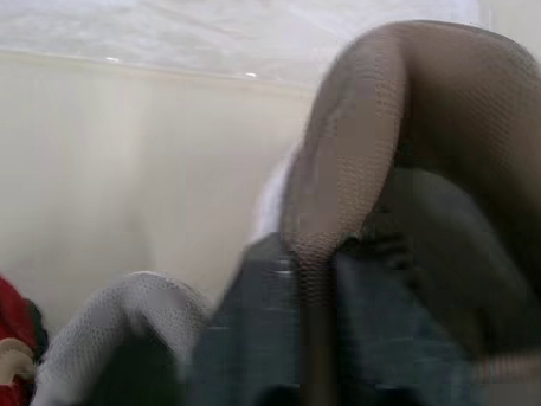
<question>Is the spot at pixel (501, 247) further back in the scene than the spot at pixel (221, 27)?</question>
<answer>no</answer>
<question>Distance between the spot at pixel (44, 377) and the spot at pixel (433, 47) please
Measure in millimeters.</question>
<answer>approx. 101 millimeters</answer>
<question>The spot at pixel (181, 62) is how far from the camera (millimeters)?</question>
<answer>approx. 209 millimeters</answer>
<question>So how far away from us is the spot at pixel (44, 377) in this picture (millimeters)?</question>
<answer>approx. 94 millimeters</answer>
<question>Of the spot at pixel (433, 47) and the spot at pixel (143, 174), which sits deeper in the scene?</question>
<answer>the spot at pixel (143, 174)</answer>
